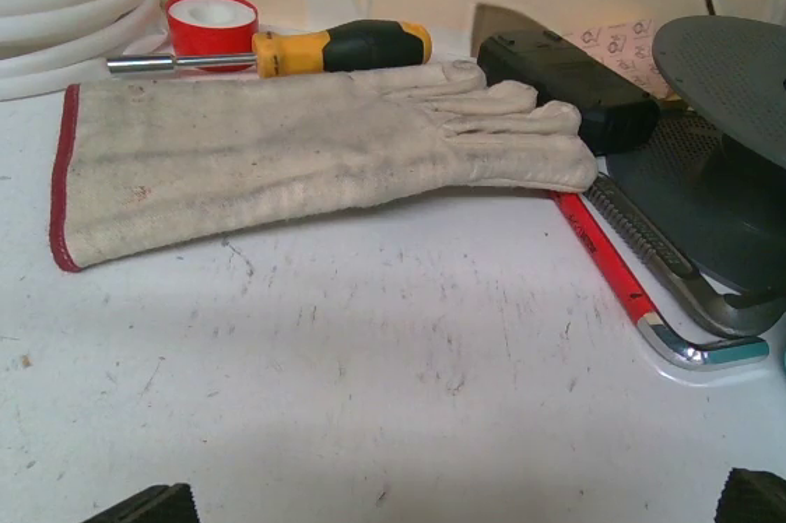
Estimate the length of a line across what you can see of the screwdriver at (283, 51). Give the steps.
Real size ≈ 17.9 cm
Edges: (108, 66), (430, 39)
Size in pixels = √((430 - 108)² + (66 - 39)²) = 323 px
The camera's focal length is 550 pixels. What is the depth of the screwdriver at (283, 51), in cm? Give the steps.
Depth = focal length × real size / size in pixels = 550 × 17.9 / 323 = 30.5 cm
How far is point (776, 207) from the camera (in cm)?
28.4
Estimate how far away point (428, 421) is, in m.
0.191
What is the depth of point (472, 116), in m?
0.283
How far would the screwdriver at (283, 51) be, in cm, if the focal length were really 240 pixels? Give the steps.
Depth = focal length × real size / size in pixels = 240 × 17.9 / 323 = 13.3 cm
